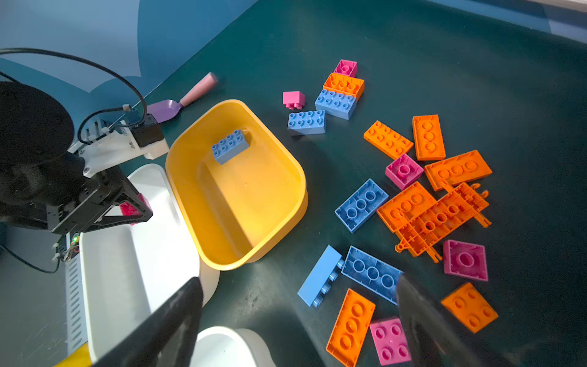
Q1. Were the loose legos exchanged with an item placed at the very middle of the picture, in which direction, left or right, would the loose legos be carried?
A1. left

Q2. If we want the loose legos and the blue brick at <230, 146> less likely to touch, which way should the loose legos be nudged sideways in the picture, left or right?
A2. right

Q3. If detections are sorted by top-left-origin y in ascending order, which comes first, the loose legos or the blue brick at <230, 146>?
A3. the blue brick

